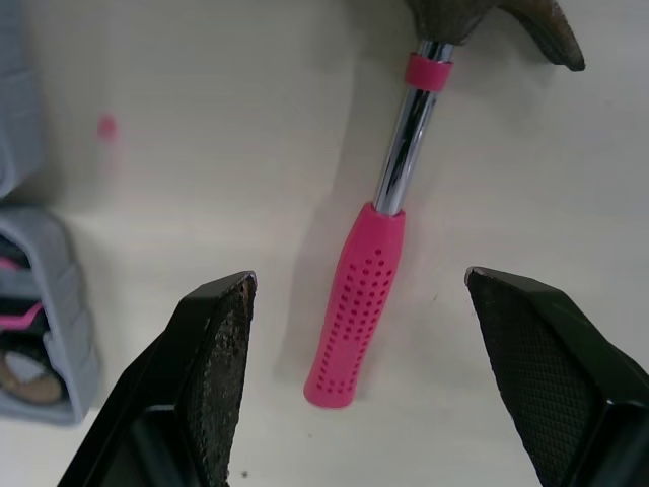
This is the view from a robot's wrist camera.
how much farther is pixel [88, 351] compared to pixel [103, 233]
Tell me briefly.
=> The depth gap between pixel [103, 233] and the farther pixel [88, 351] is 1.2 inches.
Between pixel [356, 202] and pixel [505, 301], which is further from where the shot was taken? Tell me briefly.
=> Between pixel [356, 202] and pixel [505, 301], the one that lies farther from the camera is pixel [356, 202].
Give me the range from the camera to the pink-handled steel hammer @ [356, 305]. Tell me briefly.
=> The pink-handled steel hammer @ [356, 305] appears at a camera distance of 5.9 inches.
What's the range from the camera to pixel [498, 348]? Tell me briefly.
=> Pixel [498, 348] sits 3.6 inches from the camera.
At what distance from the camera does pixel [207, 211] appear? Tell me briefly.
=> Pixel [207, 211] appears at a camera distance of 5.9 inches.
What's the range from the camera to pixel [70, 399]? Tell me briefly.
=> Measured from the camera, pixel [70, 399] is 7.7 inches away.
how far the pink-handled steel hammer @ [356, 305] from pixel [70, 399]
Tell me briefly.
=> A straight line from the pink-handled steel hammer @ [356, 305] to pixel [70, 399] would be 6.1 inches long.
